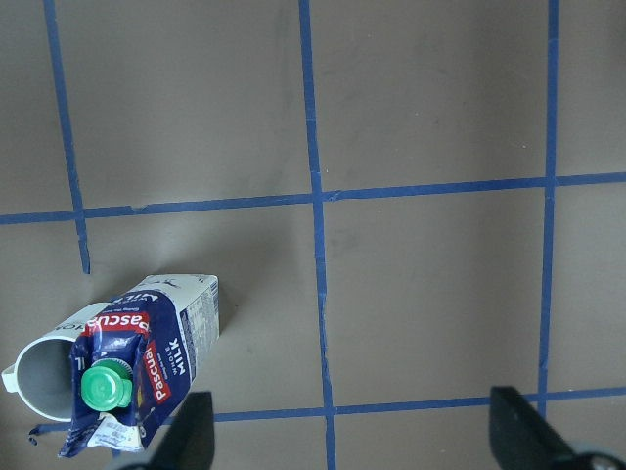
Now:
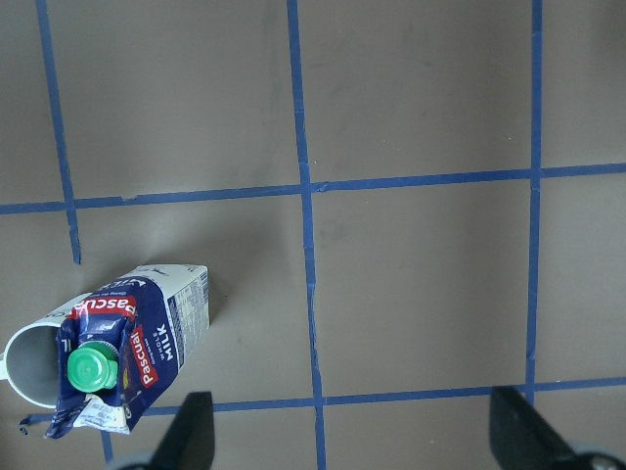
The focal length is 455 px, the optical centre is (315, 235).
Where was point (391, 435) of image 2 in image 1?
[402, 444]
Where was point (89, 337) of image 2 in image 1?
[103, 355]
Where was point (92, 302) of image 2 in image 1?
[105, 318]
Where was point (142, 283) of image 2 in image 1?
[155, 297]
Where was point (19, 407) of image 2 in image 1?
[28, 417]
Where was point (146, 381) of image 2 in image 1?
[159, 397]
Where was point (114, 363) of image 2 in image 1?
[129, 382]
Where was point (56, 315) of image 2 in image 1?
[66, 328]
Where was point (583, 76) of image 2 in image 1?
[599, 84]
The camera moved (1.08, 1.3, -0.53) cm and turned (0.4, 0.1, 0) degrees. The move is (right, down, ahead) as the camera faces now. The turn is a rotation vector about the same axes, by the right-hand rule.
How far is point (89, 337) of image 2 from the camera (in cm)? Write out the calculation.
Same point in image 1: (103, 355)
Lens distortion: small
Without the rotation = (103, 355) rotated by (-0.4, -0.1, 0) degrees = (102, 359)
Parallax in y = 359 - 337 = 22 px
Pixels from centre = 359 - 235 = 124 px
Depth = (focal length * move down - pixels from centre * move ahead) / parallax = (455 * 1.3 - 124 * (-0.53)) / 22 = (591.5 - (-65.72)) / 22 = 657.22 / 22 = 29.9 cm
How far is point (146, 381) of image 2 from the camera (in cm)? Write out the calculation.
Same point in image 1: (159, 397)
Lens distortion: small
Without the rotation = (159, 397) rotated by (-0.4, -0.1, 0) degrees = (158, 401)
Parallax in y = 401 - 381 = 20 px
Pixels from centre = 401 - 235 = 166 px
Depth = (focal length * move down - pixels from centre * move ahead) / parallax = (455 * 1.3 - 166 * (-0.53)) / 20 = (591.5 - (-87.98)) / 20 = 679.48 / 20 = 34.0 cm
